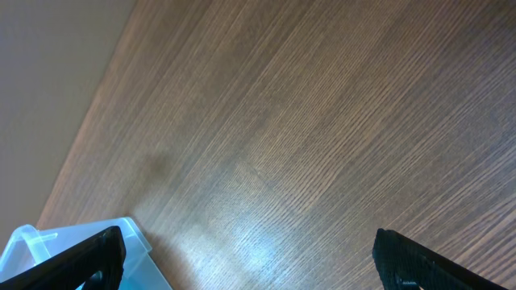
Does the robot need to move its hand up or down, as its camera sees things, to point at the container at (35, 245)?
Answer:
Shift down, then it points at the container at (35, 245).
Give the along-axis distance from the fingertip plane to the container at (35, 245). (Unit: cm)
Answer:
I'd say 13.7 cm.
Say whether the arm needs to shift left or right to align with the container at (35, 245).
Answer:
The container at (35, 245)? left.
